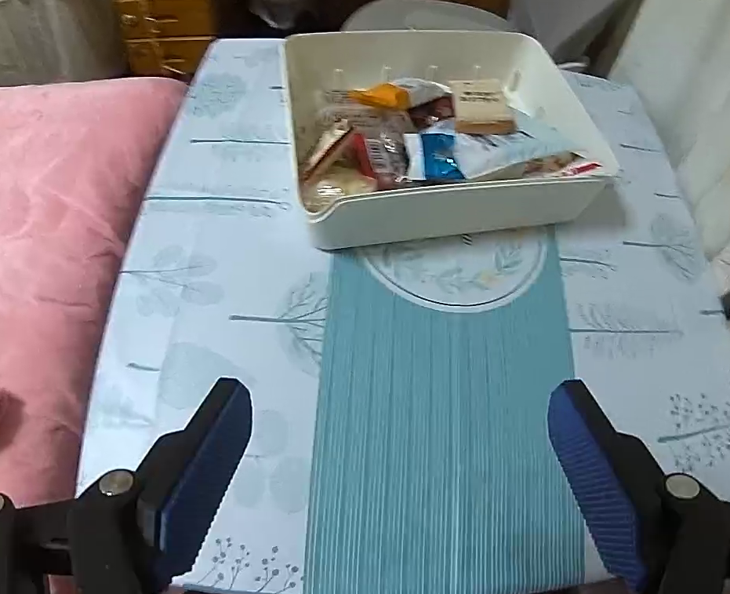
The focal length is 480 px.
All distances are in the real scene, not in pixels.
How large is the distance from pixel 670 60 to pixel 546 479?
0.604m

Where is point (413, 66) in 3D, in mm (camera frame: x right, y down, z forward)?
(58, -283, 548)

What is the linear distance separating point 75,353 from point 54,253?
15.6 cm

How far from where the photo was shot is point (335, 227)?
41.9 centimetres

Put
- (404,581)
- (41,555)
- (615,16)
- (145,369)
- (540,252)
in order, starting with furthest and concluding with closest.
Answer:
(615,16) > (540,252) > (145,369) > (404,581) > (41,555)

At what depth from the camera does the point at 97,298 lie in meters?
0.596

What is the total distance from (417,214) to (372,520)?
262mm

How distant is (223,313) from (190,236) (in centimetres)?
9.4

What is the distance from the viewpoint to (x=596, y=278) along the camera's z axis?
0.469 m

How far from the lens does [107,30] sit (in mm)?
1237

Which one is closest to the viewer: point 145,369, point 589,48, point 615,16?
point 145,369

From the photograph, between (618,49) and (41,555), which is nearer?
(41,555)

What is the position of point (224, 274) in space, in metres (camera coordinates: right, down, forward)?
(-0.133, -0.020, 0.445)

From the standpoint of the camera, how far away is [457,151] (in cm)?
44.2

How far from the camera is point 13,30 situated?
1056 millimetres

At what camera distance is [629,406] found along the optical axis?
40.5cm

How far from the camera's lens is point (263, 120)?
1.776ft

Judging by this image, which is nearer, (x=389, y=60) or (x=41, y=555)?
(x=41, y=555)

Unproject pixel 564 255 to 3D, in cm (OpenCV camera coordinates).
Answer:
(21.0, -4.2, 48.0)

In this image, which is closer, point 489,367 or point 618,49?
point 489,367

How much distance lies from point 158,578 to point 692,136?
73.5cm

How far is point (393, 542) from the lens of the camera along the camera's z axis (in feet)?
1.127
